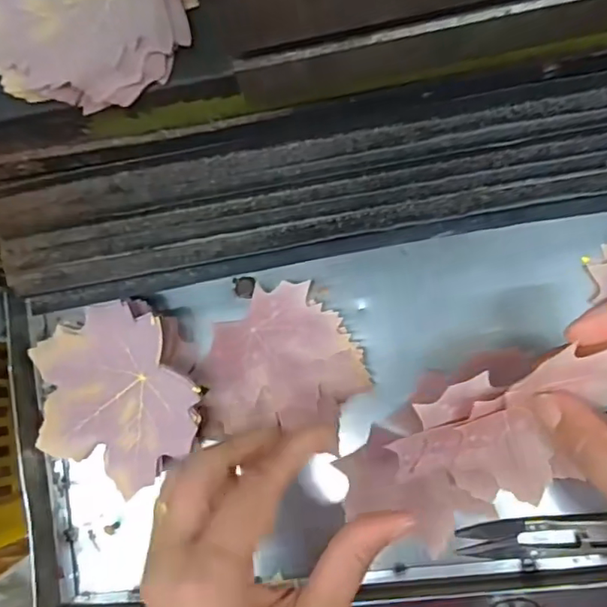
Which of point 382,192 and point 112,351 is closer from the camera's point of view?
point 382,192

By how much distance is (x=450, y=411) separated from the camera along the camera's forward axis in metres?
0.229

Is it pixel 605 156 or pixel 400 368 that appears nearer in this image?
pixel 605 156

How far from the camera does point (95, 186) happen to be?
11.07 inches

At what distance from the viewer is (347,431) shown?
0.989ft

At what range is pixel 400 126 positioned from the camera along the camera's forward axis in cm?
26.3

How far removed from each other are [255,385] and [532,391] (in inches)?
5.79

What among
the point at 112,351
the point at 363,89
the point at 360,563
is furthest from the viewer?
the point at 112,351

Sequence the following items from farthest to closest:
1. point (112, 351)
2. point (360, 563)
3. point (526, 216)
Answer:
point (112, 351), point (526, 216), point (360, 563)

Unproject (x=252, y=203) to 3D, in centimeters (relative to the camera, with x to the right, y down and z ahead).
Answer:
(-2.4, -4.7, 27.3)

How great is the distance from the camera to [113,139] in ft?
0.832

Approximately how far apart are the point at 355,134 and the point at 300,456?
0.150 metres

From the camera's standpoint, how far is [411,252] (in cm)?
31.4

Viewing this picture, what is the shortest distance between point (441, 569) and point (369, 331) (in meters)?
0.135

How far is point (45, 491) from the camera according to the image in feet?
1.047

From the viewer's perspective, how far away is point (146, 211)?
277mm

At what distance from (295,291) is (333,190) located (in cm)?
6.4

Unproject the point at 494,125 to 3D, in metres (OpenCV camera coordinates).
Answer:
(0.086, -0.078, 0.253)

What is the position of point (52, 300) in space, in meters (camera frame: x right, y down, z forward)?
(-0.131, 0.000, 0.296)

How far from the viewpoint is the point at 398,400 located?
11.82 inches

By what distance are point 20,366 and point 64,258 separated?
0.081 metres

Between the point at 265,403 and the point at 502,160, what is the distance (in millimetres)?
171
